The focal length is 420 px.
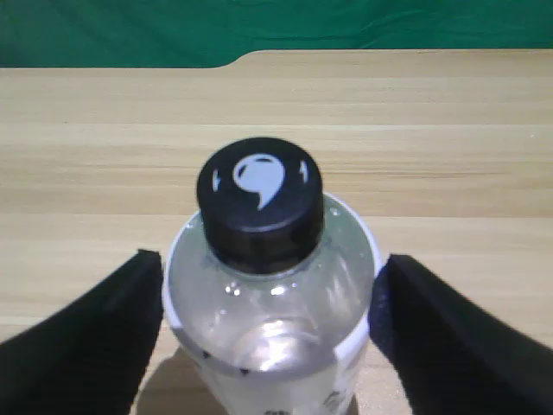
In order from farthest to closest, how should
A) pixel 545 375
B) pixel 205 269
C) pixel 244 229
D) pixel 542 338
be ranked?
pixel 542 338 > pixel 205 269 > pixel 244 229 > pixel 545 375

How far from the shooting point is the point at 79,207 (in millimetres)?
298

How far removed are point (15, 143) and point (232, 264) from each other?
302 mm

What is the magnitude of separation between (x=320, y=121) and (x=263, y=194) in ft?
0.832

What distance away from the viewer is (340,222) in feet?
0.397

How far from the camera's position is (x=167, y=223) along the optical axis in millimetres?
291

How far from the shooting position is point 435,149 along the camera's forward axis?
322 millimetres

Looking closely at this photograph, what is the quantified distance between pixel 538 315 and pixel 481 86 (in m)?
0.189

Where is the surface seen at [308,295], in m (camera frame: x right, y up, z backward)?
(0.008, -0.026, -0.107)

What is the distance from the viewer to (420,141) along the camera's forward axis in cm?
32.7

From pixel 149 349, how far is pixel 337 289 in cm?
5.2

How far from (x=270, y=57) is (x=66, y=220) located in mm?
213

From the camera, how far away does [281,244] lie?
9.3 centimetres

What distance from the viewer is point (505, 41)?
384 millimetres

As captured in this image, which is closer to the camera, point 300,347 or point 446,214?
point 300,347

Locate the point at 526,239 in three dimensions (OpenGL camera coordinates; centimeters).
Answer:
(16.6, -3.2, -28.3)

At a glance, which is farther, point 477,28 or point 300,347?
point 477,28

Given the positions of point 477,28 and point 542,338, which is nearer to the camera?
point 542,338

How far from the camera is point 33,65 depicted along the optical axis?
376 millimetres

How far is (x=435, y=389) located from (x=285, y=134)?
0.257 metres

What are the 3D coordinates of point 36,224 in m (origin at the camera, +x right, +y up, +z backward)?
(-0.162, -0.022, -0.292)

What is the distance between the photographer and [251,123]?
0.338 m

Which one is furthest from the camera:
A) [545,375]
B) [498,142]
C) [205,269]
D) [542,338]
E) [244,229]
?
[498,142]
